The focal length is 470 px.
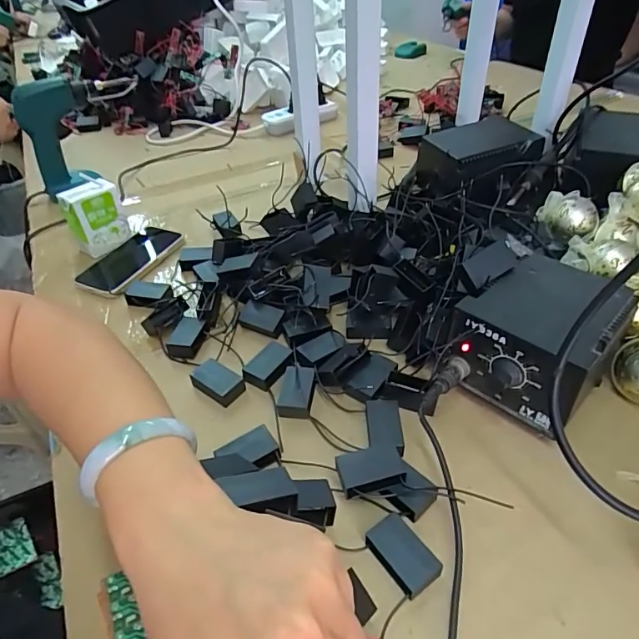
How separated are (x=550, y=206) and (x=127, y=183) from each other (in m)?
0.66

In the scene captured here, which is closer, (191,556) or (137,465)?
(191,556)

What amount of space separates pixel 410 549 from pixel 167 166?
795 millimetres

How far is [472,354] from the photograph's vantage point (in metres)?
0.41

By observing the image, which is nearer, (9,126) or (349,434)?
(349,434)

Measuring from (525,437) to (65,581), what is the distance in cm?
37.5

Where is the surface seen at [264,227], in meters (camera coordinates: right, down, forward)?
(-0.076, -0.129, 0.656)

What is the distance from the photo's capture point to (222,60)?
1013 millimetres

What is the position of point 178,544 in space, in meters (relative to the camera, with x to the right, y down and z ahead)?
(-0.061, 0.098, 0.204)

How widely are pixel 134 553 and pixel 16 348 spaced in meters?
0.16

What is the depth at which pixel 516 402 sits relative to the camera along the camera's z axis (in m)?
0.40

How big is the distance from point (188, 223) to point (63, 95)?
0.26 m

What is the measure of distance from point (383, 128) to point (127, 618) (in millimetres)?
926

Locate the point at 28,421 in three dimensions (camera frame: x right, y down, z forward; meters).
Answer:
(-0.762, 0.268, 1.231)

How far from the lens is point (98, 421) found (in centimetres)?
27.0

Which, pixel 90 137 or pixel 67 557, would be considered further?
pixel 90 137

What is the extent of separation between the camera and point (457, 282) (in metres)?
0.46

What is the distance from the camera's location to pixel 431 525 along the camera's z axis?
356mm

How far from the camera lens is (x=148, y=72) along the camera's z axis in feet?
3.35

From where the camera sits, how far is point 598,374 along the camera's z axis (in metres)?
0.42

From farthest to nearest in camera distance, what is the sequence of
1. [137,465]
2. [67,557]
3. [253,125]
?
[253,125], [67,557], [137,465]

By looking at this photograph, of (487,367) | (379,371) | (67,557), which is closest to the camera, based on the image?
(67,557)

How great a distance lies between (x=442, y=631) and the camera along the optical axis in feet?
0.99
